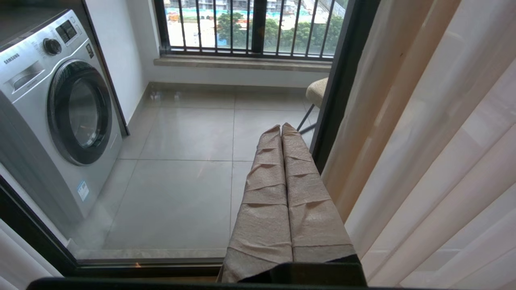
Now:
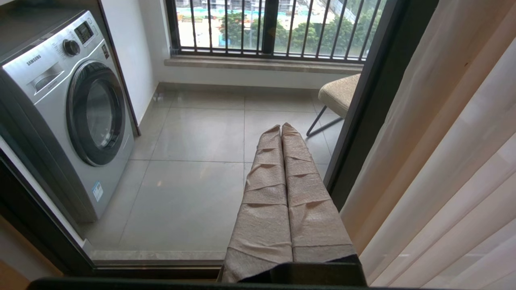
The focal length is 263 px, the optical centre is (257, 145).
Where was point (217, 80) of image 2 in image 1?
[207, 79]
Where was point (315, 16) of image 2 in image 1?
[303, 15]
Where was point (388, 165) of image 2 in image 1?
[344, 160]
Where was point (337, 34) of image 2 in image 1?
[326, 33]
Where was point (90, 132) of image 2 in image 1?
[74, 132]
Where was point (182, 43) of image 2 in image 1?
[171, 43]
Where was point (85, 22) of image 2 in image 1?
[68, 21]
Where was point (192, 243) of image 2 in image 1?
[178, 241]
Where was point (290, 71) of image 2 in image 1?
[280, 69]
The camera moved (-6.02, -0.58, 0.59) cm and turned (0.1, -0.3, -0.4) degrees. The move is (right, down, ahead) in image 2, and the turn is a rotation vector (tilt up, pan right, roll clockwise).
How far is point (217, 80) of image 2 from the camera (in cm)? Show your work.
In image 1: (207, 79)
Lens distortion: small
With the camera's turn undone = (207, 79) rotated by (-0.1, 0.3, 0.4) degrees = (209, 79)
Shift in x = 209 − 217 = -8 px, too small to triangulate
Depth ≈ 202.1 cm
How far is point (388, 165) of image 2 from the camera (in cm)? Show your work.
In image 1: (344, 160)
Lens distortion: small
With the camera's turn undone = (344, 160) rotated by (-0.1, 0.3, 0.4) degrees = (345, 161)
Shift in x = 345 − 388 = -43 px
Pixels from centre = 345 − 257 = 88 px
Depth = (focal length × move right − pixels from centre × move ahead) ÷ shift = (263 × (-6.02) − 88 × 0.59) ÷ (-43) = (-1583.26 − 51.92) ÷ (-43) = -1635.18 ÷ (-43) = 38.0 cm
